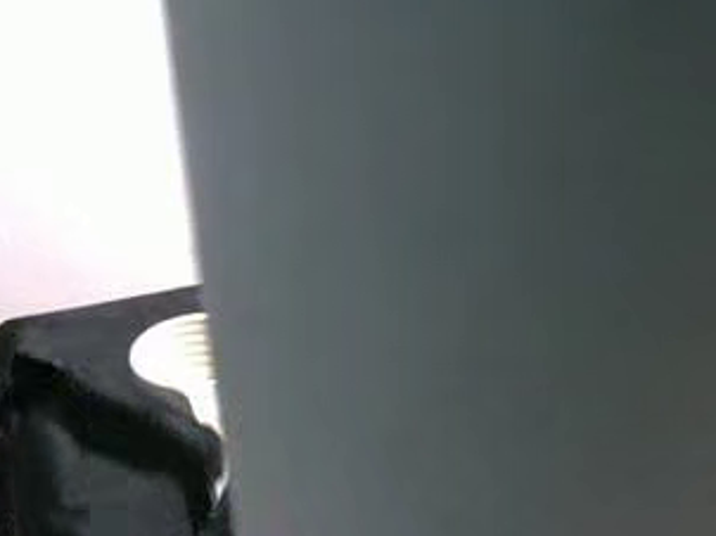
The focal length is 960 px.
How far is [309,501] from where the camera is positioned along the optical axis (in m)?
0.056

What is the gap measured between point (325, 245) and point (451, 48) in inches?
0.48

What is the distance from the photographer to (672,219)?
0.042m

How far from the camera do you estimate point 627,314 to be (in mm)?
44

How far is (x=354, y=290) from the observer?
0.162 feet

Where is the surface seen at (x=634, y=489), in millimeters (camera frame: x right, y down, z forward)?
(14, 11, 46)

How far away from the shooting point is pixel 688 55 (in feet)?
0.132

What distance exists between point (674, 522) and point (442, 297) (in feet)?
0.054

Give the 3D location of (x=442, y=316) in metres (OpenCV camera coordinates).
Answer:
(0.004, 0.002, 0.047)

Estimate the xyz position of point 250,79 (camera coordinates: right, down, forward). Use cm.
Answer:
(-0.5, -1.0, 5.1)

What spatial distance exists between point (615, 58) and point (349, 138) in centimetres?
1.3

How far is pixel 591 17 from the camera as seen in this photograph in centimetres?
4.1

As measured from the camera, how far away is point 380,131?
0.046 meters

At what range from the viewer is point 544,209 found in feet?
0.143

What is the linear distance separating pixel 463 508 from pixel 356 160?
0.019 m

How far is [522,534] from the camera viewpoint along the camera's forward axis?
0.160 feet
